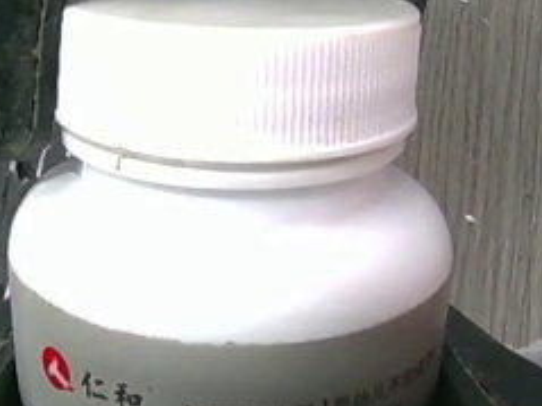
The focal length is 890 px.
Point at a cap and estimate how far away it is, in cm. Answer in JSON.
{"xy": [191, 71], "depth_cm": 8.0}
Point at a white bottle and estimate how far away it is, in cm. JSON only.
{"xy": [232, 268], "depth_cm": 8.2}
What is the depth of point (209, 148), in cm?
8.1
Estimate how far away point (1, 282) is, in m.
0.287
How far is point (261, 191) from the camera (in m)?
0.083
